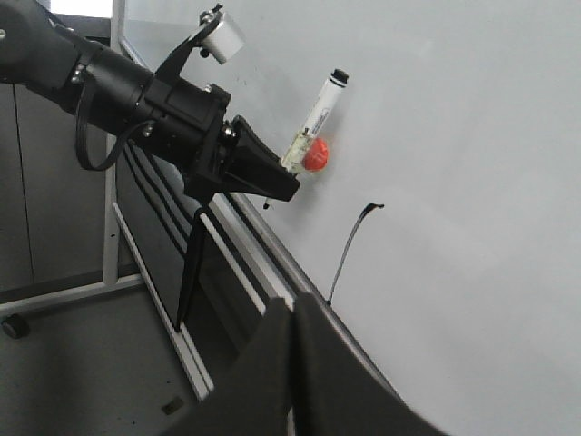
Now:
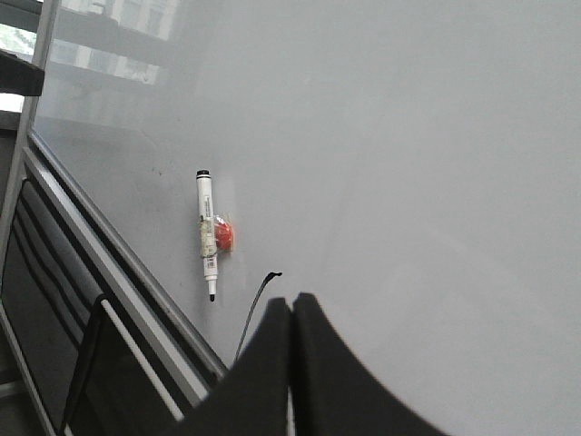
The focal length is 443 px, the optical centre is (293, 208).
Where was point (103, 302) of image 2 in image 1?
[202, 215]
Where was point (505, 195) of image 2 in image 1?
out of view
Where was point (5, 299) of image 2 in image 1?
[121, 204]
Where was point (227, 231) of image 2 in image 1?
[322, 150]
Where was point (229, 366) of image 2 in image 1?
[325, 296]
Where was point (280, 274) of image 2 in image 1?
[381, 206]
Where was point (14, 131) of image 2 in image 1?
[107, 38]
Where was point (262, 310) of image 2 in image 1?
[361, 243]
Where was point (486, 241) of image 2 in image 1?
out of view
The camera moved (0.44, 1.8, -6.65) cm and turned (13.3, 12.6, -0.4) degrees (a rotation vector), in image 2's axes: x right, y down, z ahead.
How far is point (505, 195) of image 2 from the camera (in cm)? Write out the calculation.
In image 1: out of view, so can't triangulate
Estimated depth ≈ 28.2 cm
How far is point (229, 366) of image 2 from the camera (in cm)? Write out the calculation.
In image 1: (325, 296)
Lens distortion: small
Without the rotation = (325, 296) rotated by (-13.3, -12.6, 0.4) degrees = (224, 412)
Disparity in y = 412 − 366 = 46 px
Pixels from centre = 412 − 208 = 204 px
Depth = (focal length × move down − pixels from centre × move ahead) ÷ disparity = (443 × 1.8 − 204 × (-6.65)) ÷ 46 = (797.4 − (-1356.6)) ÷ 46 = 2154 ÷ 46 = 46.8 cm
